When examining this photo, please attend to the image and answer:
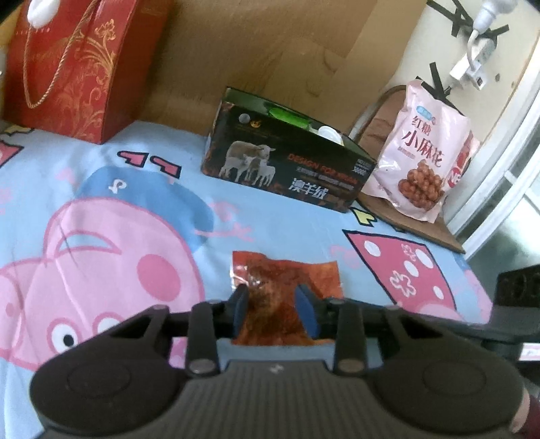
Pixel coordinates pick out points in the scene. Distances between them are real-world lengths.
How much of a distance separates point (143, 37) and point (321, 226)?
305mm

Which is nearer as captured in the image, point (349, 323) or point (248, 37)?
point (349, 323)

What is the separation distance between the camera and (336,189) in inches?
12.05

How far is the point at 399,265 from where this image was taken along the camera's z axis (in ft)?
0.961

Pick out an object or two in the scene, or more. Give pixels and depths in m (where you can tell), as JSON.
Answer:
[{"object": "pink snack bag", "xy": [422, 149], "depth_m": 0.365}, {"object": "red-orange snack packet", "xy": [284, 290], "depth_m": 0.156}, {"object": "red gift bag", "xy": [74, 68]}]

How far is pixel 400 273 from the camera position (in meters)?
0.280

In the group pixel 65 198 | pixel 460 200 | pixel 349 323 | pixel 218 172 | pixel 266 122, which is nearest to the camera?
pixel 349 323

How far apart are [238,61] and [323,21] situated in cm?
14.0

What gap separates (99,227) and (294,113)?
305 mm

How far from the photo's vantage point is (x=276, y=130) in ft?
0.796

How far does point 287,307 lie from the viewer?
15.2 cm

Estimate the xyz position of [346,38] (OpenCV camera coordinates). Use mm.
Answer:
(104, -289, 283)

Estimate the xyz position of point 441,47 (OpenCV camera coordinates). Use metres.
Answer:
(0.318, -0.356, 0.305)

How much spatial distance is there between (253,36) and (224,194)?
0.781 feet

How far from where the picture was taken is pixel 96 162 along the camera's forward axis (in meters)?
0.195

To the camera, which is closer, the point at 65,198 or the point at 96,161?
the point at 65,198

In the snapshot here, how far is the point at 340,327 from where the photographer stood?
0.079m

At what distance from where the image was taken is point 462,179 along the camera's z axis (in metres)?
0.551
